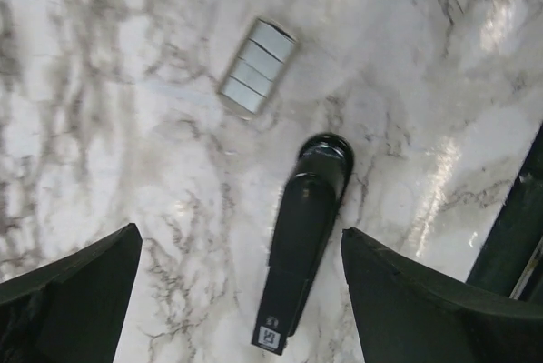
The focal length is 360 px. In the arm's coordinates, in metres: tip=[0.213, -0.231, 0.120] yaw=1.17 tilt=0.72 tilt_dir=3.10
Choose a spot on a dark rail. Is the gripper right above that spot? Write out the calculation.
Dark rail: pixel (516, 242)
Spot straight below the gripper: (290, 188)
Error right in the image ≈ 0.139 m
Error up in the image ≈ -0.026 m
Image right, in the arm's axes = (cos(yaw), sin(yaw)) = (cos(1.17), sin(1.17)) = (0.390, 0.921)
Image up, in the arm's axes = (-sin(yaw), cos(yaw)) = (-0.921, 0.390)
Move = error right · image right + error up · image up = 0.139 · (0.390, 0.921) + (-0.026) · (-0.921, 0.390) = (0.078, 0.118) m
New position = tip + move = (0.213, -0.231) + (0.078, 0.118) = (0.291, -0.113) m
Length of the move = √(0.078² + 0.118²) = 0.141 m
Lined up (within 0.02 m)? 0.141 ≥ 0.02, so no
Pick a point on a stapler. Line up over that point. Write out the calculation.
Stapler: pixel (302, 242)
Spot straight below the gripper: (290, 188)
Error right in the image ≈ 0.020 m
Error up in the image ≈ -0.016 m
Image right, in the arm's axes = (cos(yaw), sin(yaw)) = (cos(1.17), sin(1.17)) = (0.390, 0.921)
Image up, in the arm's axes = (-sin(yaw), cos(yaw)) = (-0.921, 0.390)
Move = error right · image right + error up · image up = 0.020 · (0.390, 0.921) + (-0.016) · (-0.921, 0.390) = (0.023, 0.012) m
New position = tip + move = (0.213, -0.231) + (0.023, 0.012) = (0.236, -0.219) m
Length of the move = √(0.023² + 0.012²) = 0.026 m
Lined up before moving (within 0.02 m)? 0.026 ≥ 0.02, so no
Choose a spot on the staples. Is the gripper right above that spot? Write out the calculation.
Staples: pixel (253, 66)
Spot straight below the gripper: (290, 188)
Error right in the image ≈ -0.021 m
Error up in the image ≈ 0.079 m
Image right, in the arm's axes = (cos(yaw), sin(yaw)) = (cos(1.17), sin(1.17)) = (0.390, 0.921)
Image up, in the arm's axes = (-sin(yaw), cos(yaw)) = (-0.921, 0.390)
Move = error right · image right + error up · image up = -0.021 · (0.390, 0.921) + 0.079 · (-0.921, 0.390) = (-0.081, 0.011) m
New position = tip + move = (0.213, -0.231) + (-0.081, 0.011) = (0.132, -0.220) m
Length of the move = √((-0.081)² + 0.011²) = 0.082 m
Lined up (within 0.02 m)? 0.082 ≥ 0.02, so no
